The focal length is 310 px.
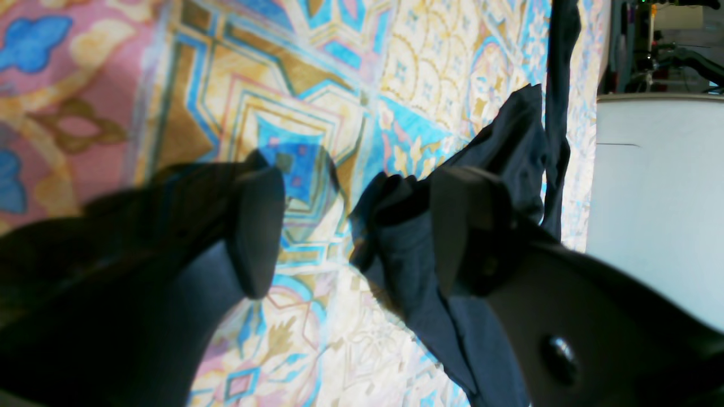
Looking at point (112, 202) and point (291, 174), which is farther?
point (291, 174)

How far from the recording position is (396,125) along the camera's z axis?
17.1 cm

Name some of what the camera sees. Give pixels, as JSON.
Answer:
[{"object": "t-shirt", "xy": [492, 169]}]

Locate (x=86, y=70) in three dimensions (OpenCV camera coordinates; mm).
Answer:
(-70, -34, 76)

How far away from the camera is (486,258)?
0.078 metres

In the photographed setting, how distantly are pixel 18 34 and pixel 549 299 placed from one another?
5.11 inches

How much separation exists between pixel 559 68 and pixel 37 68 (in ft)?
1.594

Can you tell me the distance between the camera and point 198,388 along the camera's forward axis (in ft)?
0.355

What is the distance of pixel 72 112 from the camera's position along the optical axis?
0.245 feet

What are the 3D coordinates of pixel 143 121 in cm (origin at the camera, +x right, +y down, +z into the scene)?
(-6.3, -2.4, 8.6)

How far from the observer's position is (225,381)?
11.6cm

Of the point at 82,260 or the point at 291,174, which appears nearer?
the point at 82,260

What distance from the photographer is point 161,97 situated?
0.088m

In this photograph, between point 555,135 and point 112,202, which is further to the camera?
point 555,135

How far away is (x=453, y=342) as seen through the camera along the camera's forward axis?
0.228 metres

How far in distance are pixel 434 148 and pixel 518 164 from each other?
0.523 feet

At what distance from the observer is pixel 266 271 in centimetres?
9.4

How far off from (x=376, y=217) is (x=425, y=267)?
0.054 metres
